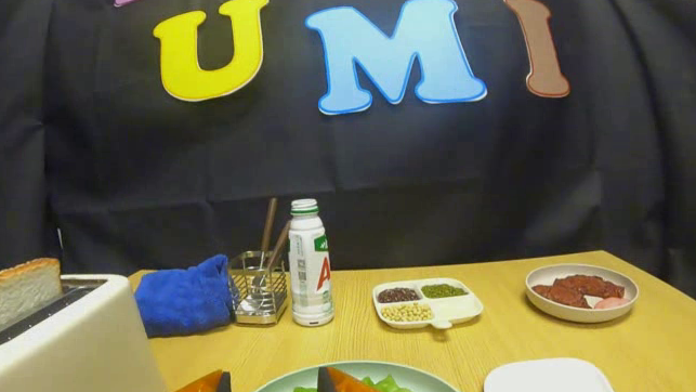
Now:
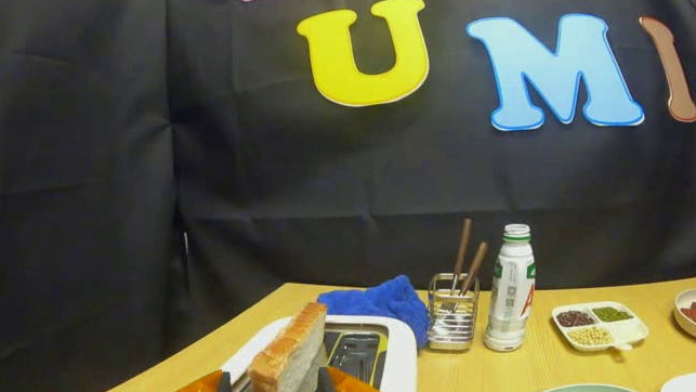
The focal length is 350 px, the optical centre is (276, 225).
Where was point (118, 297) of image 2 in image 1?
out of view
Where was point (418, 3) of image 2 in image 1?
[262, 0]
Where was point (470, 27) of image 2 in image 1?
[310, 18]
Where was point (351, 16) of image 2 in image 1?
[201, 16]
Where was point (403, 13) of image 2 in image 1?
[247, 10]
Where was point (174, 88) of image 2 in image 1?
[48, 91]
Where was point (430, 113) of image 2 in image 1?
[265, 102]
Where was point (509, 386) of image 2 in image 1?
[303, 360]
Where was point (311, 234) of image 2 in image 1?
[157, 222]
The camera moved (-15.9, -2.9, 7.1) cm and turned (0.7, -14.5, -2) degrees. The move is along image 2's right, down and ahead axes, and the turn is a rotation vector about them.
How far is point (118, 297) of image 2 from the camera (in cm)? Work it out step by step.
In image 1: out of view, so can't triangulate
Depth by eye: about 77.7 cm
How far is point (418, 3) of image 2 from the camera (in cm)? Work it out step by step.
In image 1: (262, 0)
Lens distortion: too large to triangulate
Depth by eye: about 57.4 cm
